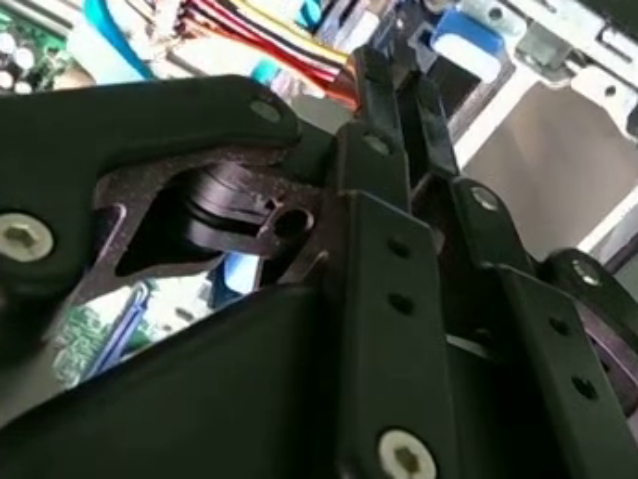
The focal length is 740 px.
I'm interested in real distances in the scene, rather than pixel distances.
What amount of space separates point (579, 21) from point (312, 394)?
11.6 centimetres

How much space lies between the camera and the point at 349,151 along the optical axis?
12.0cm

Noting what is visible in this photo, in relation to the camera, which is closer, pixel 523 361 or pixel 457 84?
pixel 523 361

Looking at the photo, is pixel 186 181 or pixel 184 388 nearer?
pixel 184 388

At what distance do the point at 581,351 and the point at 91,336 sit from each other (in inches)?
14.64

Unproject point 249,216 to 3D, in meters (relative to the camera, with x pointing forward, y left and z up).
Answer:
(0.118, 0.011, 0.004)

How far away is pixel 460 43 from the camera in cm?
16.5

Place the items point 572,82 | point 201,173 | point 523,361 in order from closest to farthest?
point 523,361 → point 201,173 → point 572,82

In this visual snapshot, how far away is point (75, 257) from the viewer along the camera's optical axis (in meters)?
0.073

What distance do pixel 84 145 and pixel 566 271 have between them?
79 millimetres

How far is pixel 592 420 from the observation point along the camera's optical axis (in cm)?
8.3

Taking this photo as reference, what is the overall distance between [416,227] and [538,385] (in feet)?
0.086

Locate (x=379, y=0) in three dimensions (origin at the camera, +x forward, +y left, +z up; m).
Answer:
(0.187, -0.016, 0.063)

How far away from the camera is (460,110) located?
186 mm

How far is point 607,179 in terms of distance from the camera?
22.6cm

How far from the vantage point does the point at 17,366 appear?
0.074m

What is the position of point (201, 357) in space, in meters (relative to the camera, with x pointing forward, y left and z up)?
(0.077, 0.012, -0.012)

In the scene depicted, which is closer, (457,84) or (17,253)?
(17,253)

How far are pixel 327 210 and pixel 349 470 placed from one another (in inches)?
1.93

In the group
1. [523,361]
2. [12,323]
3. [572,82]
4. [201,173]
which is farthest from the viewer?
[572,82]

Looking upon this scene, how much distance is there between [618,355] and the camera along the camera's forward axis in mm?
113

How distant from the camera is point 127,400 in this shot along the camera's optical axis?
69 mm

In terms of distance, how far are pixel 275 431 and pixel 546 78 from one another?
13.3 cm
